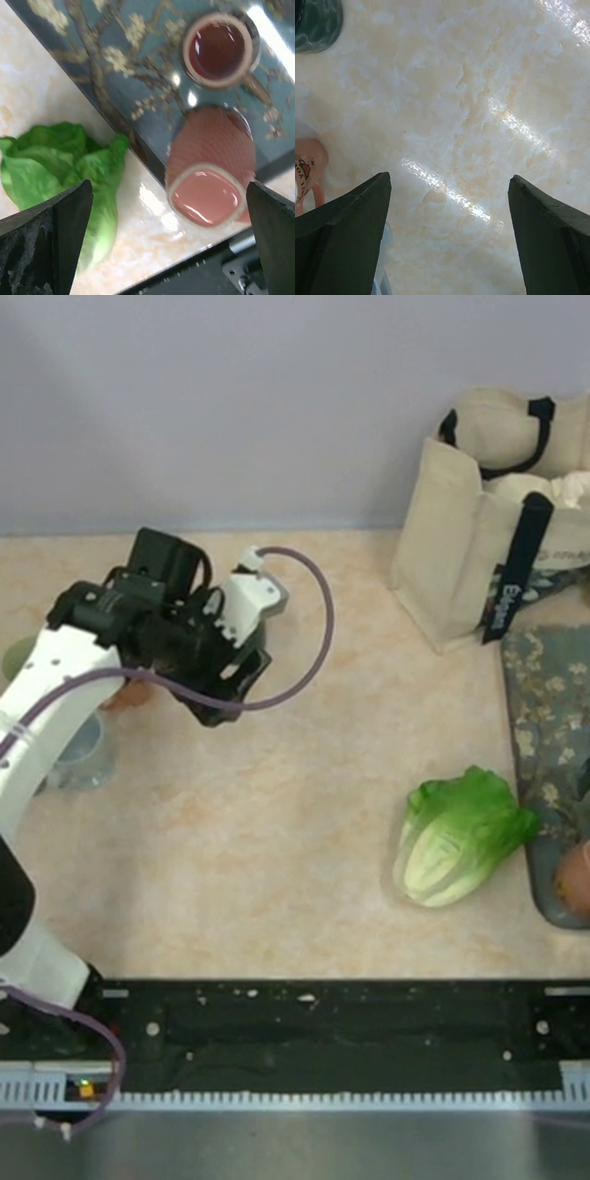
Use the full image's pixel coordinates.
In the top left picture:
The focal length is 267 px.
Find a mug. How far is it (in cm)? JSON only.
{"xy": [210, 178], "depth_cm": 17.2}
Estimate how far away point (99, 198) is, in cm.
24.5
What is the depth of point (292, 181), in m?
0.278
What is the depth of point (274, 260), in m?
0.108
